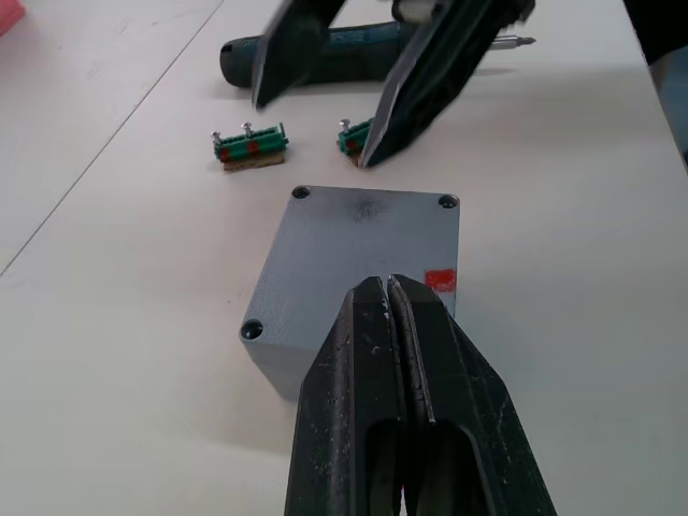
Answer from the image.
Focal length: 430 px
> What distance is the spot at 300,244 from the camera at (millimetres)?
163 mm
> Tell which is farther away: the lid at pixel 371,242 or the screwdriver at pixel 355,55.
the screwdriver
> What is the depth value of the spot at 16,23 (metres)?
0.471 m
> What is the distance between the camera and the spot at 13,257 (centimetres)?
25.9 cm
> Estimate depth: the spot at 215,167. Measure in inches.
11.2 in
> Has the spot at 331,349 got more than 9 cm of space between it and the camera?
no
